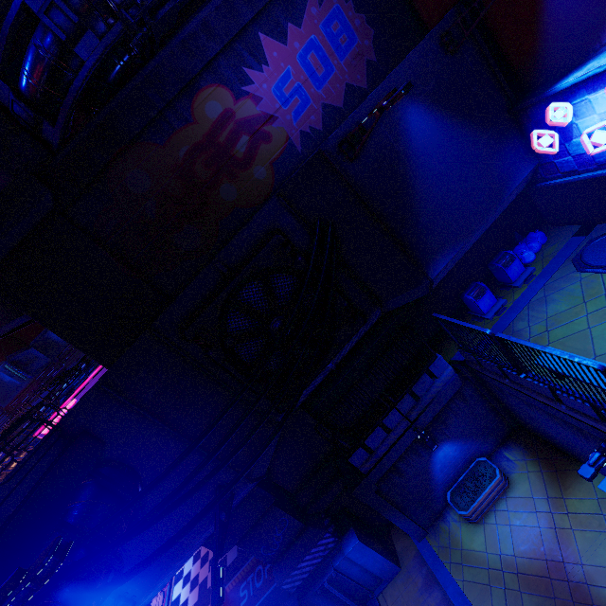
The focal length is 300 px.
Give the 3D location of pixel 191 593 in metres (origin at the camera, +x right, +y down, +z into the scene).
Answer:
(-7.37, 19.23, 20.08)

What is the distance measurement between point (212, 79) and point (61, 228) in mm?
6556

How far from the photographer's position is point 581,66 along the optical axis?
25.9 ft

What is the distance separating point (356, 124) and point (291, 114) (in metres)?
2.97

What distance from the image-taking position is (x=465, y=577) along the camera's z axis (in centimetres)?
1050

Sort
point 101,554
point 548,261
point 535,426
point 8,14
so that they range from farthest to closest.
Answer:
point 548,261, point 535,426, point 8,14, point 101,554

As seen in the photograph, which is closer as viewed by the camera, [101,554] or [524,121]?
[101,554]

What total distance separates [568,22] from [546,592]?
15697 millimetres

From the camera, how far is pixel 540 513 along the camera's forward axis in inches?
403

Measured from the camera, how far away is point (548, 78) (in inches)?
348

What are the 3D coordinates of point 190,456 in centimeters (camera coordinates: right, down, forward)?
(-332, 455, 895)

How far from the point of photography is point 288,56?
9.98 meters

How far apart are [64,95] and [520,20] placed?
13.2 metres

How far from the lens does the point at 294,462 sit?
12477 millimetres

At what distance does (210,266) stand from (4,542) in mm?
7132

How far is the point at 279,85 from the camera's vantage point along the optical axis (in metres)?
10.1

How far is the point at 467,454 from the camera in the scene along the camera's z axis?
12195mm

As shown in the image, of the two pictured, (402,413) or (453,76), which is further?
(402,413)

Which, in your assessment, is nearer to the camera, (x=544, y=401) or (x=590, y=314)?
(x=544, y=401)

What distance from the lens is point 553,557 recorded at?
934 cm

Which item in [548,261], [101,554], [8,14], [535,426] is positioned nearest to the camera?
[101,554]

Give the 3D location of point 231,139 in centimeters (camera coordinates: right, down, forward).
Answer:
(-235, -538, 998)

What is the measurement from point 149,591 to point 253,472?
4.68 metres
